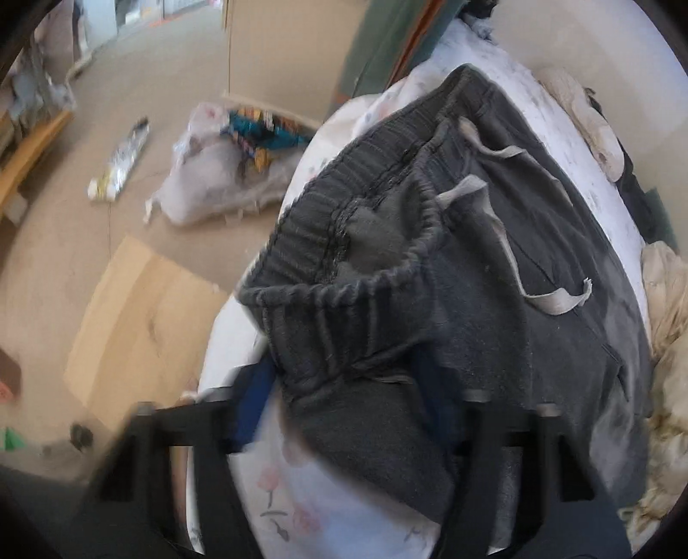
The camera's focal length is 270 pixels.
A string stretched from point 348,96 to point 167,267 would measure 16.1 inches.
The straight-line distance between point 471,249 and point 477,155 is 4.3 inches.
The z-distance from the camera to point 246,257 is 22.9 inches.
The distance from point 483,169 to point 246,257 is 20.6 inches.
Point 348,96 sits 11.1 inches from the camera.
